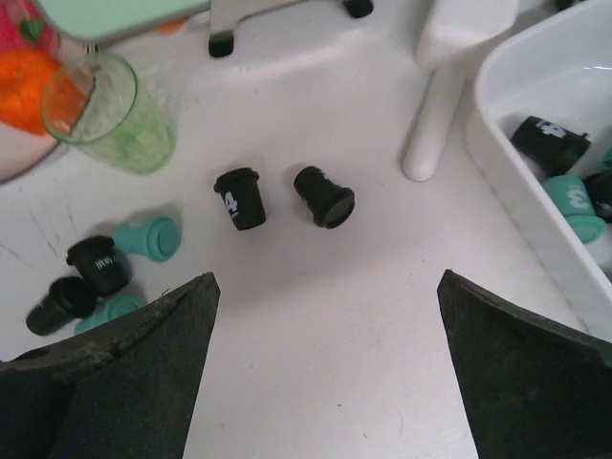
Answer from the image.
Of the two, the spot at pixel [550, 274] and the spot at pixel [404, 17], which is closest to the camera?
the spot at pixel [550, 274]

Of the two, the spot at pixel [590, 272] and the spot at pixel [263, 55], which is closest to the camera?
the spot at pixel [590, 272]

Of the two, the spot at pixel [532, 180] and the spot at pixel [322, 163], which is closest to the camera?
the spot at pixel [532, 180]

